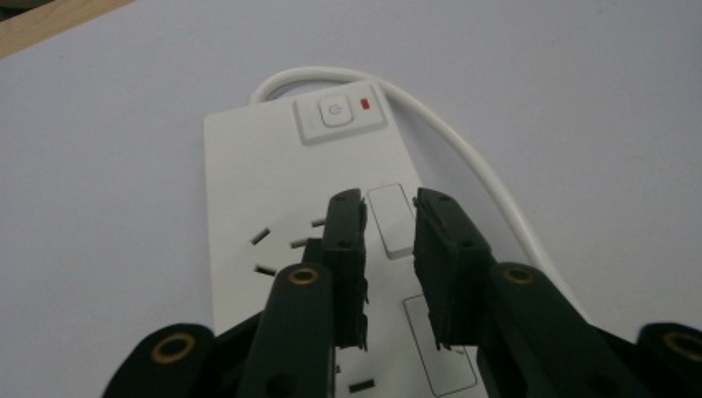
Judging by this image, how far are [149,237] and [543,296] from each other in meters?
0.161

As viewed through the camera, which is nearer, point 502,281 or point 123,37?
point 502,281

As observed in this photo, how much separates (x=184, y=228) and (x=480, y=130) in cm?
15.4

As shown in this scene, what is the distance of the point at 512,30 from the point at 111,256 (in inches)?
10.06

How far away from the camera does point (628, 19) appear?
22.6 centimetres

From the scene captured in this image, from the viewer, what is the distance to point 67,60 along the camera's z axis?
0.231 meters

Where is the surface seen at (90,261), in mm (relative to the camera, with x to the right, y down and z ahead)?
(-117, 28, 159)

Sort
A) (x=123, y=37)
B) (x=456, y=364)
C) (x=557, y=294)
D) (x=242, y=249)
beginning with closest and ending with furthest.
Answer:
(x=557, y=294)
(x=456, y=364)
(x=242, y=249)
(x=123, y=37)

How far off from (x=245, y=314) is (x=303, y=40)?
0.583 feet

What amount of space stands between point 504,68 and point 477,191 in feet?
0.290

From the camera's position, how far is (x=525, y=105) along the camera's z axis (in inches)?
7.61

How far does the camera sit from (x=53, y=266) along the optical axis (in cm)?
15.9

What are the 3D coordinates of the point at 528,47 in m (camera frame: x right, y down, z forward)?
(0.108, -0.092, 0.217)

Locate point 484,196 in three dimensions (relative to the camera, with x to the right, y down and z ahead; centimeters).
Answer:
(6.2, -0.1, 16.7)

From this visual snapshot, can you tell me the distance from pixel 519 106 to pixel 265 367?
190 mm

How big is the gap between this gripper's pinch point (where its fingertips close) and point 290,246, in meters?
0.038

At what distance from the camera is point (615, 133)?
0.181 m

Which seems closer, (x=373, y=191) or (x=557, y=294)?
(x=557, y=294)

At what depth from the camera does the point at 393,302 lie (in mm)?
120

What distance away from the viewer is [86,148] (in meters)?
0.193

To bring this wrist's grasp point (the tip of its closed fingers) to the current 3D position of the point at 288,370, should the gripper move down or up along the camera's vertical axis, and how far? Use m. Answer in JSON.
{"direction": "down", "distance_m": 0.017}

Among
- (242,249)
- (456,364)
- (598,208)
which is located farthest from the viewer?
(598,208)

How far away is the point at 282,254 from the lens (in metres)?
0.130

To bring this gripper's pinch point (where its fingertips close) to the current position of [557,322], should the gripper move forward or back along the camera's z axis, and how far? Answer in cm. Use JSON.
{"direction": "back", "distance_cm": 5.5}

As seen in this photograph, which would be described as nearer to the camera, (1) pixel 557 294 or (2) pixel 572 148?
(1) pixel 557 294

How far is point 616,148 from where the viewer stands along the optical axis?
0.579 feet

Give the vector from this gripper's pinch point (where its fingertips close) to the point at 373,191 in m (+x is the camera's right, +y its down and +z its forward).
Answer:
(-0.001, -0.011, 0.028)
